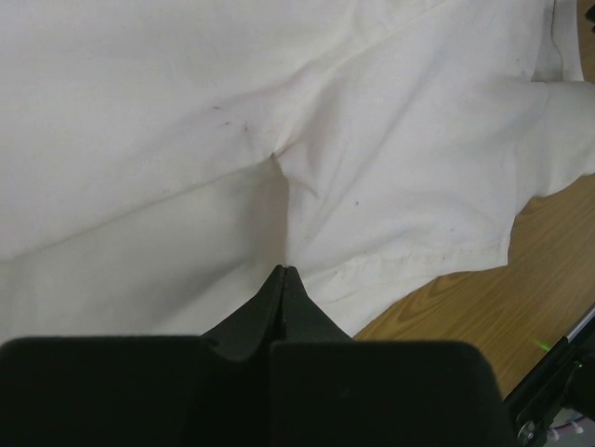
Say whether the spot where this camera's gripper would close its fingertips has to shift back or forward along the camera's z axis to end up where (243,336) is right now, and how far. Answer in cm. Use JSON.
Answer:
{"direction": "back", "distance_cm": 7.1}

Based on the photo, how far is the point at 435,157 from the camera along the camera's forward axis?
19.8cm

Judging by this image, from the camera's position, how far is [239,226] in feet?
0.529

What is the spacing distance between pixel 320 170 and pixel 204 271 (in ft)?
0.219

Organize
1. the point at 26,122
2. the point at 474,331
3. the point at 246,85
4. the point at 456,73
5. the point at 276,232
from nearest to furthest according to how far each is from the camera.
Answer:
the point at 26,122
the point at 246,85
the point at 276,232
the point at 456,73
the point at 474,331

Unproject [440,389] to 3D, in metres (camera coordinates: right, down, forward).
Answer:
(0.012, 0.014, 0.031)

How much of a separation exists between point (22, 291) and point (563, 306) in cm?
44.4

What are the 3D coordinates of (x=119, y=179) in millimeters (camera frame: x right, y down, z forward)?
(-64, -17, 129)

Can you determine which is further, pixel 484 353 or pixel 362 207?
pixel 484 353

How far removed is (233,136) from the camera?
0.457ft

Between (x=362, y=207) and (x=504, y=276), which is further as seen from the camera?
(x=504, y=276)

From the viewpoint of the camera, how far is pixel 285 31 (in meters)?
0.141

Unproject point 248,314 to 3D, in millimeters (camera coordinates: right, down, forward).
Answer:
(-13, 22, 93)

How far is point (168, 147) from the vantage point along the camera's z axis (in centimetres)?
13.3

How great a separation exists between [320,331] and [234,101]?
0.098 m

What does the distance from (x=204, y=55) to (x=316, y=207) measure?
0.073 meters

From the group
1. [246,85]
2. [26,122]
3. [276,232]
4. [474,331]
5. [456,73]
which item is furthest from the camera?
[474,331]

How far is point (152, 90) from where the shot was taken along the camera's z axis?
12.9 centimetres

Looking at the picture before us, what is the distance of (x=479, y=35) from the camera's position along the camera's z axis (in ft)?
0.635

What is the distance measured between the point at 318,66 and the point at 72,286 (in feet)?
0.424

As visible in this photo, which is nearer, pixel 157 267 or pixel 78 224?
pixel 78 224

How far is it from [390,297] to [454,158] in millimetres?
88

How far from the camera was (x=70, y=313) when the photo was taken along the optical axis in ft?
0.449

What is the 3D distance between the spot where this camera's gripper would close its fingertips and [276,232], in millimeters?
26

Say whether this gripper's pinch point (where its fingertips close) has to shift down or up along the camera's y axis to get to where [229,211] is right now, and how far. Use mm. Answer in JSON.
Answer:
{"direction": "up", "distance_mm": 26}

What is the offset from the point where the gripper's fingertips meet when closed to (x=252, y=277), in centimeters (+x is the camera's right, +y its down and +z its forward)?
(-1.6, 0.5, 2.4)

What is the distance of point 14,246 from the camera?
121mm
